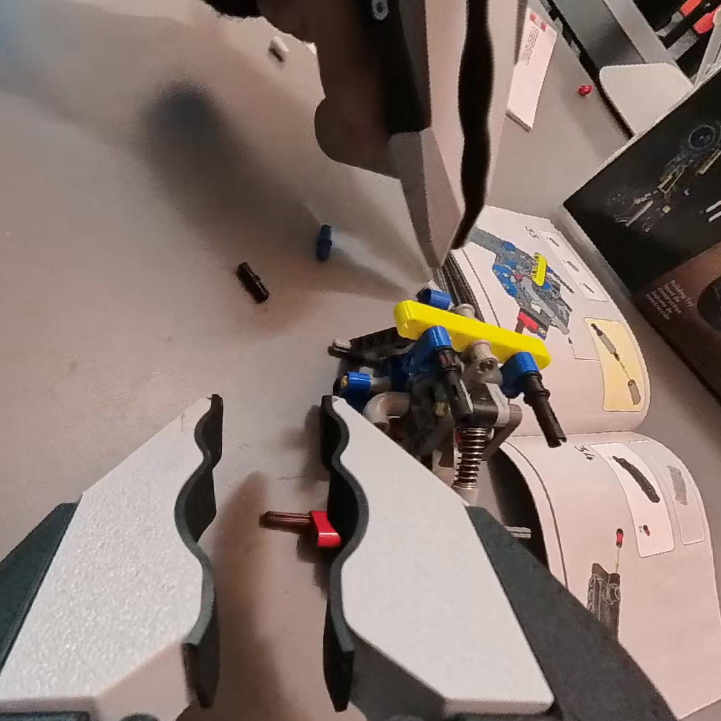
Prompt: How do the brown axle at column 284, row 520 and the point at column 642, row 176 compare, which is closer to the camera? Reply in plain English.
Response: Weighing the brown axle at column 284, row 520 against the point at column 642, row 176 for camera distance, the nearer is the brown axle at column 284, row 520.

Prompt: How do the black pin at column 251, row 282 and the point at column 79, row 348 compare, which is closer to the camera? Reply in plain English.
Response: Weighing the black pin at column 251, row 282 against the point at column 79, row 348 for camera distance, the nearer is the point at column 79, row 348.

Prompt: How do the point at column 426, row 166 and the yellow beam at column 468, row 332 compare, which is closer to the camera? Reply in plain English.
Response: Weighing the point at column 426, row 166 against the yellow beam at column 468, row 332 for camera distance, the nearer is the yellow beam at column 468, row 332.

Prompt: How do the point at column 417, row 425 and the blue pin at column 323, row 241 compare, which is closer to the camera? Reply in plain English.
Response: Weighing the point at column 417, row 425 against the blue pin at column 323, row 241 for camera distance, the nearer is the point at column 417, row 425.

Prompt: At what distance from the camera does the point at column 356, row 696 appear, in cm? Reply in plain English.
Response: From the viewpoint of this photo, the point at column 356, row 696 is 7.0 centimeters away.

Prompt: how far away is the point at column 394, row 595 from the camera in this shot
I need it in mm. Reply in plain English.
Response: The distance between the lens and the point at column 394, row 595 is 73 millimeters.

